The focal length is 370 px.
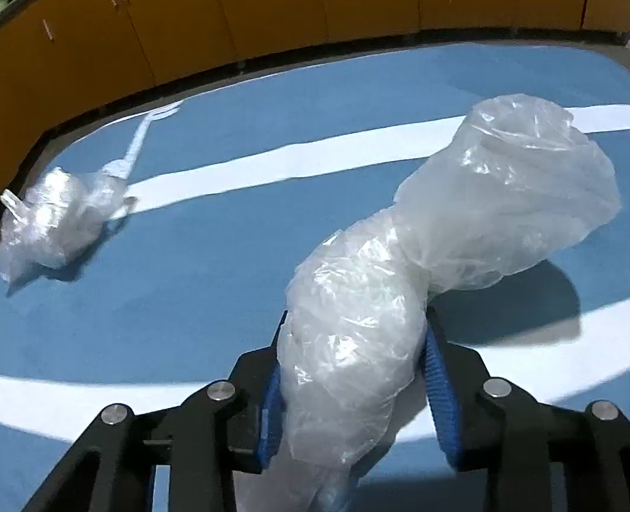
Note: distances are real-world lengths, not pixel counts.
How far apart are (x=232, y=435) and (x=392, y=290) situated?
0.055 meters

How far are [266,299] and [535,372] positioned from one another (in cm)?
11.2

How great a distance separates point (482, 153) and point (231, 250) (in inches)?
5.02

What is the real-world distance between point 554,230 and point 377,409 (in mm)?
68

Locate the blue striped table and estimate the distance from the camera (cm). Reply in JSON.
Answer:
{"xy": [182, 305], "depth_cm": 16.5}

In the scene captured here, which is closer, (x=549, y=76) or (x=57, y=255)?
(x=57, y=255)

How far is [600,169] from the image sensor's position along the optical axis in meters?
0.076

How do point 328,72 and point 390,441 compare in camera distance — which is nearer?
point 390,441

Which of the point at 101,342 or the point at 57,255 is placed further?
the point at 57,255

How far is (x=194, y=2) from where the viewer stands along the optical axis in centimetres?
108.0

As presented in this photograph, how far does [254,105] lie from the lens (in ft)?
0.838

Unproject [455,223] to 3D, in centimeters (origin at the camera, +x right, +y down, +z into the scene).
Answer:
(3.7, -0.8, 9.2)

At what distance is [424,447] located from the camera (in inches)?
4.31

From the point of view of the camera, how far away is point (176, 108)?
28.3 cm

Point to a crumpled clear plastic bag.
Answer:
[457,246]

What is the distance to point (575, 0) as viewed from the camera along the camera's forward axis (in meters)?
0.984

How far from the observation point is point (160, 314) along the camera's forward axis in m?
0.164

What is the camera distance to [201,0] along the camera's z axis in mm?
1079

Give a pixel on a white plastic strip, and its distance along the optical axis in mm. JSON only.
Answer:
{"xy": [140, 138], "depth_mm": 267}

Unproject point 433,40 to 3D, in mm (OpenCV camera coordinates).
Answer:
(467, -877, 1262)
